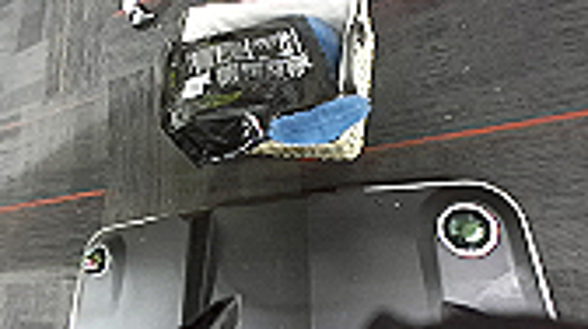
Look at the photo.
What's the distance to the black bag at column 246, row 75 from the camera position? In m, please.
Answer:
0.502 meters
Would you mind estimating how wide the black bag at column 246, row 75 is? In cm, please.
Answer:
27.6 centimeters
